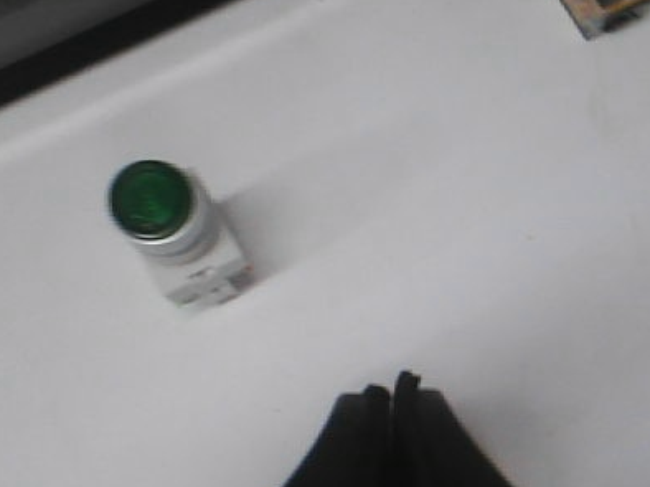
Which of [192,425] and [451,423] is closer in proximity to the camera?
[451,423]

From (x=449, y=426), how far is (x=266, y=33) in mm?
268

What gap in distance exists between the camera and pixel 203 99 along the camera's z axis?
33.8 centimetres

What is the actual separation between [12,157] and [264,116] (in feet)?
0.33

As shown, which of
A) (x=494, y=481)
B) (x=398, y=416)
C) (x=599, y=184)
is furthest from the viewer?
(x=599, y=184)

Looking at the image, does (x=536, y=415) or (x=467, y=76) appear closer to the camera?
(x=536, y=415)

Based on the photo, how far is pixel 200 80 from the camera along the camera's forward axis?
34.0 centimetres

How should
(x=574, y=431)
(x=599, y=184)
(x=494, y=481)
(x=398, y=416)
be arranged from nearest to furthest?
(x=494, y=481)
(x=398, y=416)
(x=574, y=431)
(x=599, y=184)

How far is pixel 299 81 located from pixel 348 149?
1.44 inches

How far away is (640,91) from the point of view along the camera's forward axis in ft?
1.09

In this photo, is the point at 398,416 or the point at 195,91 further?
the point at 195,91

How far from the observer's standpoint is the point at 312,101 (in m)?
0.34

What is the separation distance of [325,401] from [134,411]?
0.07 meters

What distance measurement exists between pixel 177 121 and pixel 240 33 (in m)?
0.05

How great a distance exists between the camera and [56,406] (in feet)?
0.99

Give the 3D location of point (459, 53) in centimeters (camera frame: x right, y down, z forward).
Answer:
(5.7, -8.0, 34.0)

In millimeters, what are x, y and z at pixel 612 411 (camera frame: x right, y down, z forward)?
(107, 63, 295)

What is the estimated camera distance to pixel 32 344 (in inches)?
12.21

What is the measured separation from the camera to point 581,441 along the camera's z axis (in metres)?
0.29

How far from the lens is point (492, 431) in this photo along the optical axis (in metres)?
0.29

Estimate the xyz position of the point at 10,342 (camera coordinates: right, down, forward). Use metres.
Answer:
(-0.116, 0.037, 0.311)

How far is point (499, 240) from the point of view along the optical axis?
31.6 centimetres

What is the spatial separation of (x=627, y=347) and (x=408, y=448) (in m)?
0.23
